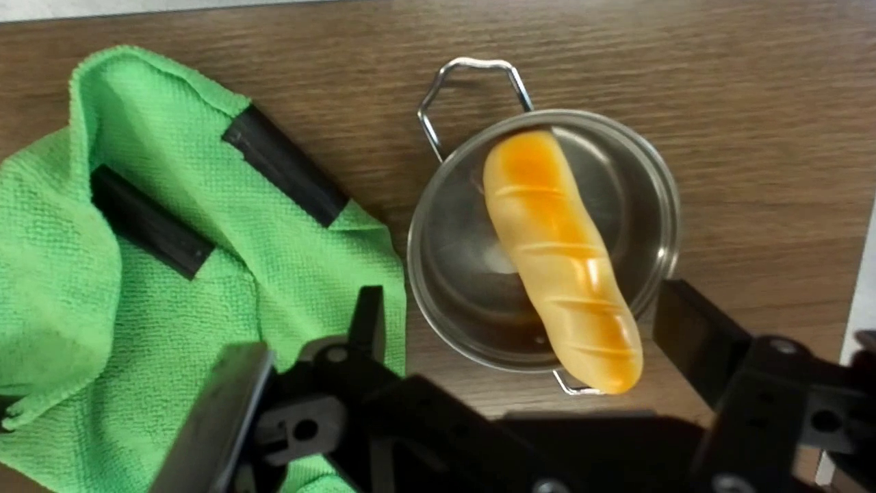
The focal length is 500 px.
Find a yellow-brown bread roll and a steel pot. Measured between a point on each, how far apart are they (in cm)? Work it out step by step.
Yellow-brown bread roll: at (564, 267), depth ~ 17.1 cm
Steel pot: at (473, 273), depth ~ 21.0 cm
Offset in the image plane ~ 2.9 cm
Depth offset = 21.0 - 17.1 = 3.9 cm
Total distance = sqrt(offset in the image plane**2 + depth offset**2) = sqrt(2.9**2 + 3.9**2) = 4.9 cm
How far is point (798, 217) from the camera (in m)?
0.214
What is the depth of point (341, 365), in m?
0.109
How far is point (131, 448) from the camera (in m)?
0.220
